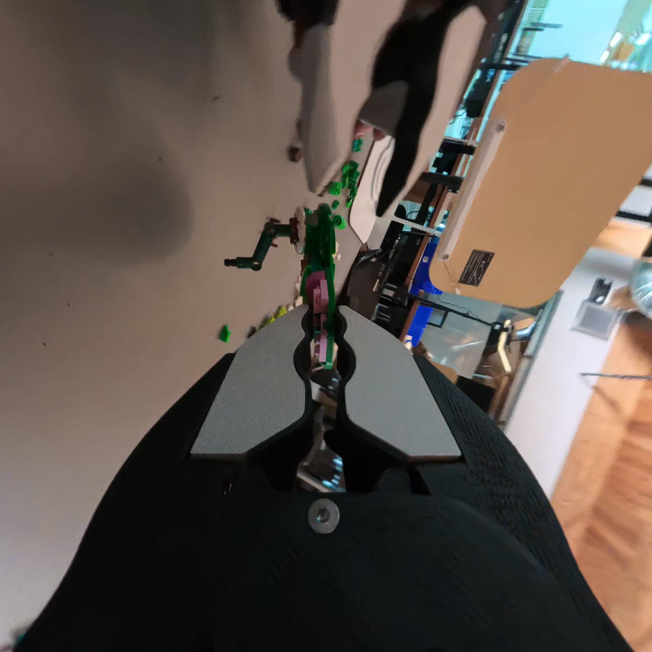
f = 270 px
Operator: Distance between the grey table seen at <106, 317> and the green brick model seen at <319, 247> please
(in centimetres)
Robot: 13.0 cm.
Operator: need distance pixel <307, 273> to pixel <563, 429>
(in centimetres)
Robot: 441.4 cm.
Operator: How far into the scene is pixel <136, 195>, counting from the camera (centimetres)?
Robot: 14.8 cm.
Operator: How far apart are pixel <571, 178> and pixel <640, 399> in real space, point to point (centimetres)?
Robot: 422.7 cm.
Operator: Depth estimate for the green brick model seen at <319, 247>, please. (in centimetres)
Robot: 15.7 cm.
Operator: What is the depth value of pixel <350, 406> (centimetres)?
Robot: 7.6 cm.
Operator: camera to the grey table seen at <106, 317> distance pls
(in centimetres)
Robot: 15.9 cm.
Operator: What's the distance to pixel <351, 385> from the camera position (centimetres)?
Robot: 8.3 cm.
